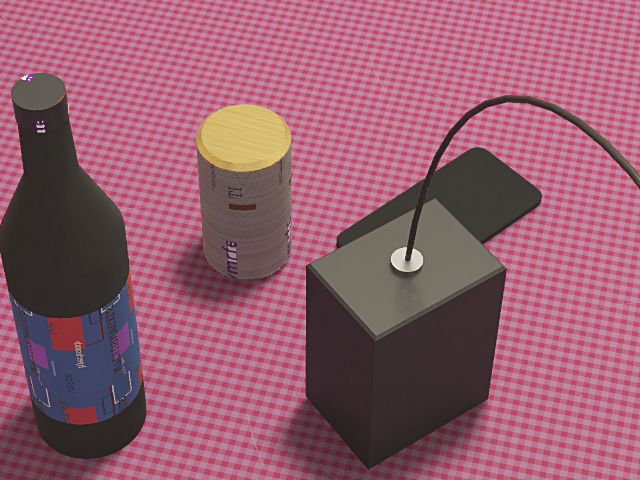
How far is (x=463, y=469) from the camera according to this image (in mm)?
1089

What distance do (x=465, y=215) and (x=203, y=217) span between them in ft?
0.67

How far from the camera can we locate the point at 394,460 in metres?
1.09

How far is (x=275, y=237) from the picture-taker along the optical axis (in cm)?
117.0

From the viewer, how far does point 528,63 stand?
1358 mm

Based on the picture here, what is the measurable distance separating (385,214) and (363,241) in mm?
200

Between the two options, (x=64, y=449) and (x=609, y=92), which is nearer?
(x=64, y=449)

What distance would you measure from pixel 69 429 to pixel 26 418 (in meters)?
0.06

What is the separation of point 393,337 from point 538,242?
268mm

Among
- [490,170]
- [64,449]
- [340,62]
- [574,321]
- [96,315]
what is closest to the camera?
[96,315]

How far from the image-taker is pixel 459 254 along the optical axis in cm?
102.7

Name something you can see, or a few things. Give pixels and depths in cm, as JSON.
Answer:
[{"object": "can", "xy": [245, 191], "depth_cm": 112.3}]

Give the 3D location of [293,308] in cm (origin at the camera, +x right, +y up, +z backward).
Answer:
(-1.9, -5.0, -118.1)

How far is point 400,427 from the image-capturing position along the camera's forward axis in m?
1.07

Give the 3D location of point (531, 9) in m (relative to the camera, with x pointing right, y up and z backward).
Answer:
(0.183, 0.199, -1.405)

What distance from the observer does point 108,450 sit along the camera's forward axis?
3.578 ft

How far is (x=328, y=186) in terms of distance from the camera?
4.141ft

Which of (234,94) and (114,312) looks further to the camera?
(234,94)
